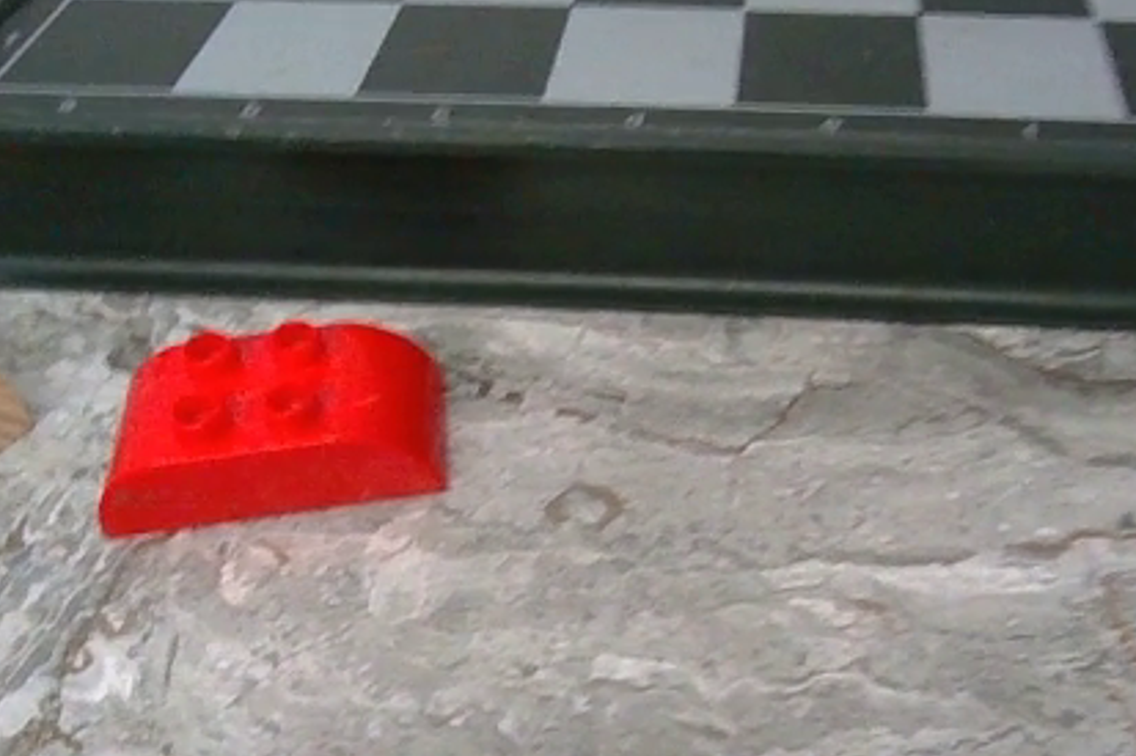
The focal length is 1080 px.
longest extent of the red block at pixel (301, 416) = 5.8 centimetres
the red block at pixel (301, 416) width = 3.5 centimetres
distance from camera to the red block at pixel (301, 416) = 19.4 centimetres
